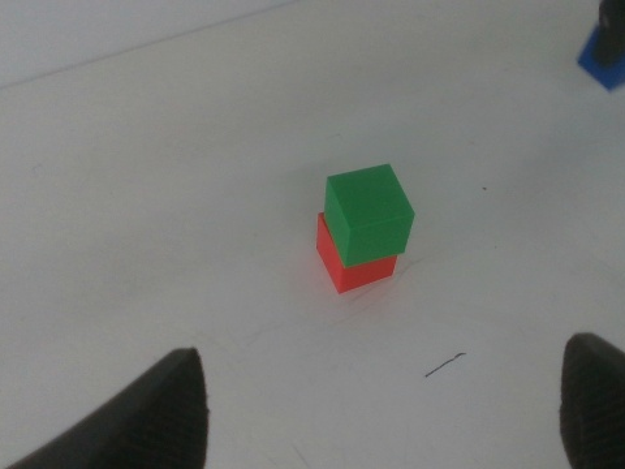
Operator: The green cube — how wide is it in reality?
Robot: Around 66 millimetres
